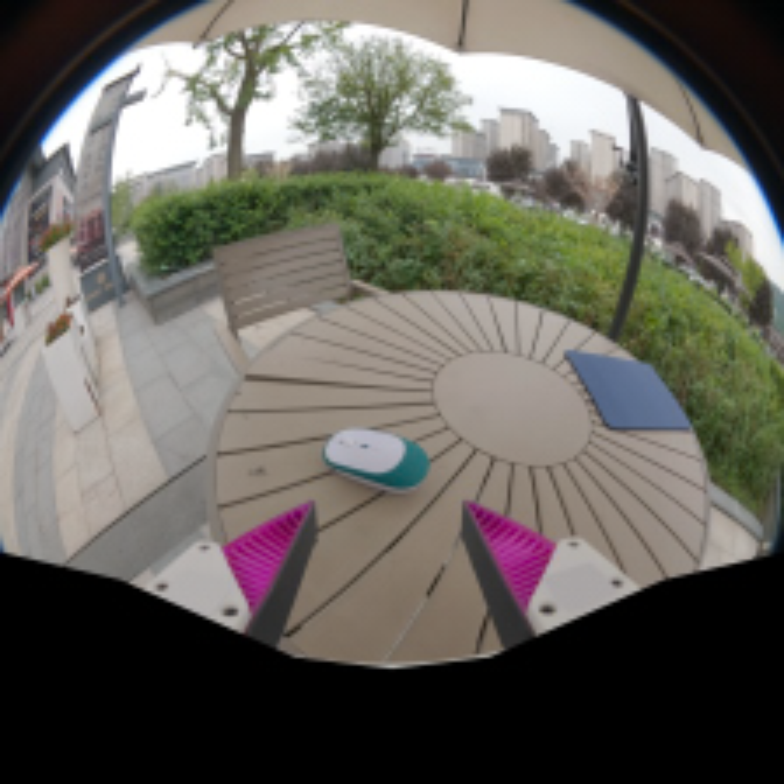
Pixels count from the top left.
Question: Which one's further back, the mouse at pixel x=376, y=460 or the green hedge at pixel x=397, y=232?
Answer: the green hedge

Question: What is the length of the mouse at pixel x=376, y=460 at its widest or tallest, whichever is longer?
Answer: 4.1 inches

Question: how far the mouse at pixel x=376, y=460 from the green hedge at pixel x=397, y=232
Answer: 90.9 inches

